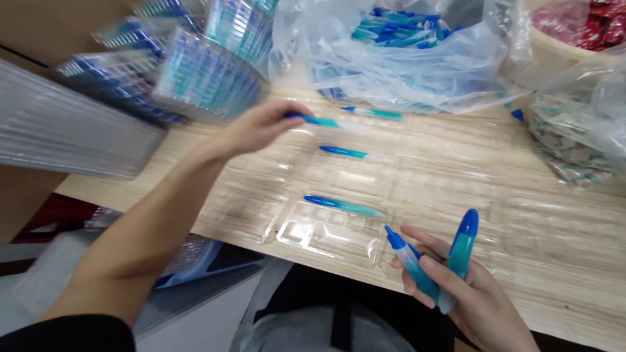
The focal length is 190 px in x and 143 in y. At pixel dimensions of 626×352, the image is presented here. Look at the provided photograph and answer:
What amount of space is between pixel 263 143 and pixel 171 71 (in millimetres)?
222

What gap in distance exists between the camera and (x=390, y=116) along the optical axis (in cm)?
32.6

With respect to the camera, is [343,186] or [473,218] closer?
[473,218]

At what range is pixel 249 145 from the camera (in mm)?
229

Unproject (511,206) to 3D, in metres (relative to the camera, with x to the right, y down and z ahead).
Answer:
(0.289, 0.062, 0.240)

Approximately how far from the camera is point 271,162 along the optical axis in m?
0.374

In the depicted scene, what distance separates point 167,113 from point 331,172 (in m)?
0.356

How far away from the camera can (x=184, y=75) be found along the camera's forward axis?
0.314m

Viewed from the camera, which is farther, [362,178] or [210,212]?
[210,212]

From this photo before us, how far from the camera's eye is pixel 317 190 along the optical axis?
1.057 feet

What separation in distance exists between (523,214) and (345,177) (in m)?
0.271

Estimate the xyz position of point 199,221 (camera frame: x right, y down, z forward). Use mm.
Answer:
(-178, 95, 357)

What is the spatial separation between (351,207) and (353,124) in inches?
7.82

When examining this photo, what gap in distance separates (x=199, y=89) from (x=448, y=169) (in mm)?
435

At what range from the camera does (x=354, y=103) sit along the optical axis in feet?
1.183

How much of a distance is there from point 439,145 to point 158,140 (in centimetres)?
55.8

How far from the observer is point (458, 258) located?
165mm

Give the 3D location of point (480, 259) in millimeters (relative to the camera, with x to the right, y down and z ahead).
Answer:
(223, 149, 234)

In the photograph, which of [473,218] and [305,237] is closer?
[473,218]

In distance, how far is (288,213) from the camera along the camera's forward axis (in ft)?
1.027

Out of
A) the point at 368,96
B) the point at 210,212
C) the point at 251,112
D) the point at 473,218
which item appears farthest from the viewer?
the point at 210,212

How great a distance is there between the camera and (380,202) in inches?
11.51

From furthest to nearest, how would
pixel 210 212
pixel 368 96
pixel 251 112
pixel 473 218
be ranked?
pixel 210 212
pixel 368 96
pixel 251 112
pixel 473 218
